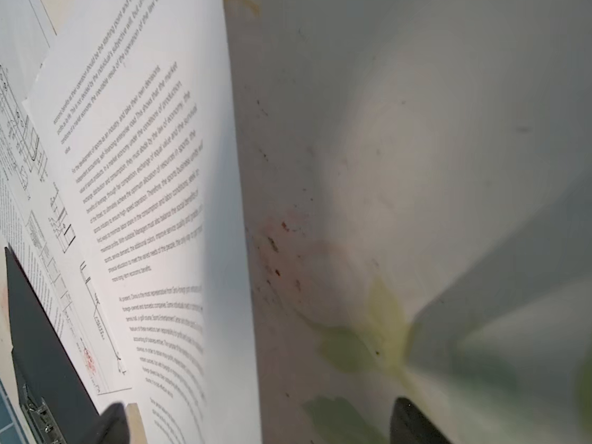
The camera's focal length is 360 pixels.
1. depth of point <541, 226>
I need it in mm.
82mm.
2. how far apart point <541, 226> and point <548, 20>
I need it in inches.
1.5in.
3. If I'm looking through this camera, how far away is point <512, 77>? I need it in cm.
7.8cm.
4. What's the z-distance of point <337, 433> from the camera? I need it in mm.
136mm.
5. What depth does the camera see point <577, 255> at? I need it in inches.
3.2in.
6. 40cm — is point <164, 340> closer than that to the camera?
Yes.
